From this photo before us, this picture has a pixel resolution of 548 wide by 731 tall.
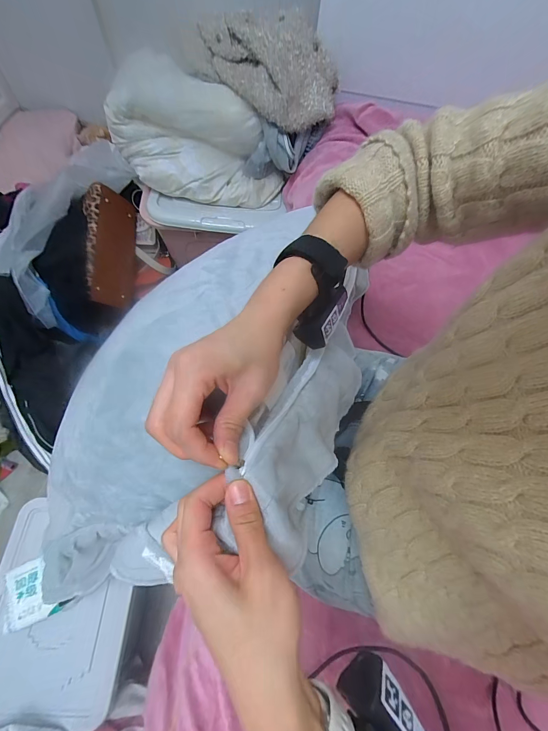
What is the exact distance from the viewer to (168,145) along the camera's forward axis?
2.623ft

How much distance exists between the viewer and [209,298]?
1.099 ft

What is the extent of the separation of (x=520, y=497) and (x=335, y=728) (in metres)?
0.17

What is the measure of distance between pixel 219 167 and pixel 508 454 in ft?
3.01

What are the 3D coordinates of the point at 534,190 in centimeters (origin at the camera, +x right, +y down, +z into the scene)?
(19.1, -12.8, 22.3)

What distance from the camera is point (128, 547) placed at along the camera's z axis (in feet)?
0.97

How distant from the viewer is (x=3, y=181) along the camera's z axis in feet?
4.55

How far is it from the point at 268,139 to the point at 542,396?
864 millimetres

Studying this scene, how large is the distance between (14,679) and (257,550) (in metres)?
0.74

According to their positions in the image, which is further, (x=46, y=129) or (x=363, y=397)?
(x=46, y=129)

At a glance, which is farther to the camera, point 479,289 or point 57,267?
point 57,267

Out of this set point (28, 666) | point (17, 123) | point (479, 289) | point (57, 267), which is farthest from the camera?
point (17, 123)

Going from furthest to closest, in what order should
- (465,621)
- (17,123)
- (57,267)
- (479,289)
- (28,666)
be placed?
(17,123) > (57,267) > (28,666) > (465,621) > (479,289)

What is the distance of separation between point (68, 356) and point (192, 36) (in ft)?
2.88

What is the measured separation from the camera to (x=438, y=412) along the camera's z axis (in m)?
0.28

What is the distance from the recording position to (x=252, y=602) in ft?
0.54

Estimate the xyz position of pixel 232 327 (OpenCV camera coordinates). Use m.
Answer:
(-0.031, -0.028, 0.226)

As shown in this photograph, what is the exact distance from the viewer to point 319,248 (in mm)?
253

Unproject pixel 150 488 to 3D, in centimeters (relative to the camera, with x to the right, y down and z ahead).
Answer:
(-11.1, 11.0, 27.3)

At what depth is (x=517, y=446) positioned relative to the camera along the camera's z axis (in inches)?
8.24

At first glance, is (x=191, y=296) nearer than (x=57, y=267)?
Yes

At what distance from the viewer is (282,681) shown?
0.495 feet

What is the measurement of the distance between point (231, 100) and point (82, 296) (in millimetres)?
635
